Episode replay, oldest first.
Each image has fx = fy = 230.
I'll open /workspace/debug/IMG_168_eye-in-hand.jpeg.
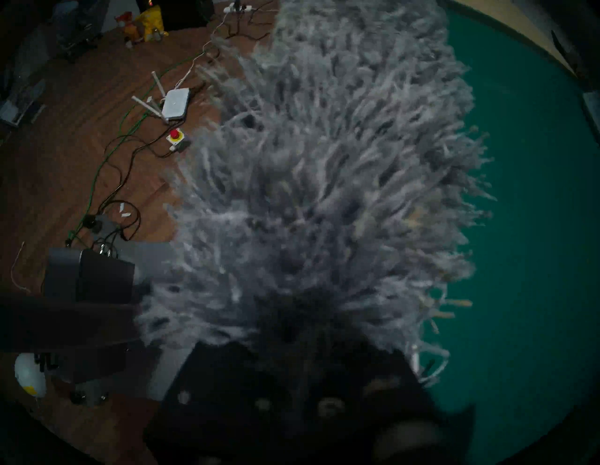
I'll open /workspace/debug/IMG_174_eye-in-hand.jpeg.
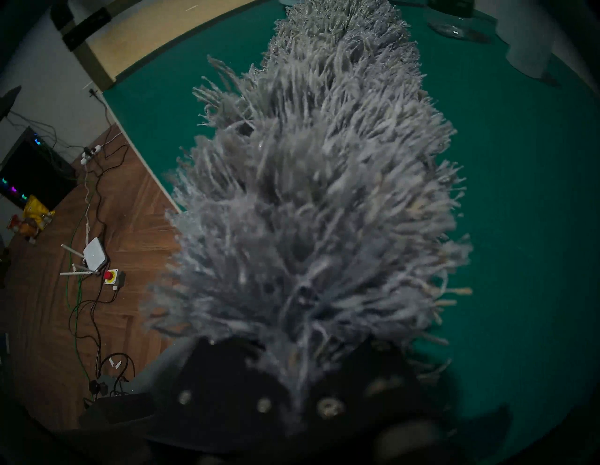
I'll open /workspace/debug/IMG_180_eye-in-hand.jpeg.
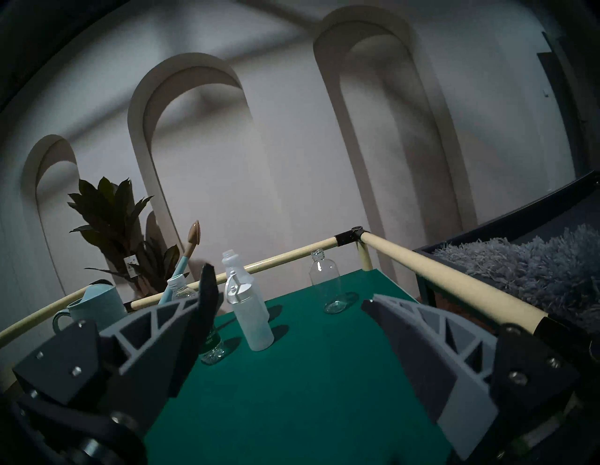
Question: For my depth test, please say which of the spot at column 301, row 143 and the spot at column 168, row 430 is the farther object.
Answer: The spot at column 301, row 143.

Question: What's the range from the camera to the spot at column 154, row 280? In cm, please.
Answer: About 134.2cm.

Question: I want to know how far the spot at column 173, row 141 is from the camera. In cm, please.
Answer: About 156.0cm.

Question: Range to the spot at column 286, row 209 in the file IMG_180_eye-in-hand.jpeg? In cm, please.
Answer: About 145.7cm.

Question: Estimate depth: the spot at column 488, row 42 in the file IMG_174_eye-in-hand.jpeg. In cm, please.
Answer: About 21.3cm.

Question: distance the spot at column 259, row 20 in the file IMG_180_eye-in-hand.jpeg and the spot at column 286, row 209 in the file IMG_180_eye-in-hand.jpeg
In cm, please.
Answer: About 129.5cm.

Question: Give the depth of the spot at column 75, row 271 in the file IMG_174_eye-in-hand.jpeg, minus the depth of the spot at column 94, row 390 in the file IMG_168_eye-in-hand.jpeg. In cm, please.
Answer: 50.2cm.

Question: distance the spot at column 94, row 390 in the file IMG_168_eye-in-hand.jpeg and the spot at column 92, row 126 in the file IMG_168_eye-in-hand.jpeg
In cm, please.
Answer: About 130.3cm.

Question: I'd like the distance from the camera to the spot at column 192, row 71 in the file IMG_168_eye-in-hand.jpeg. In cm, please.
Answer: About 119.2cm.

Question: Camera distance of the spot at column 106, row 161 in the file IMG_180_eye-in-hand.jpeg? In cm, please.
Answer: About 135.9cm.

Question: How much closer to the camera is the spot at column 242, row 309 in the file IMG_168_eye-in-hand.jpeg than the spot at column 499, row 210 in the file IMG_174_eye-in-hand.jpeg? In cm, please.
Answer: 5.1cm.

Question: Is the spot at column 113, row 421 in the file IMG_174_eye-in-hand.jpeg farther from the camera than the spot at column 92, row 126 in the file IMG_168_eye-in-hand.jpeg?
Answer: No.

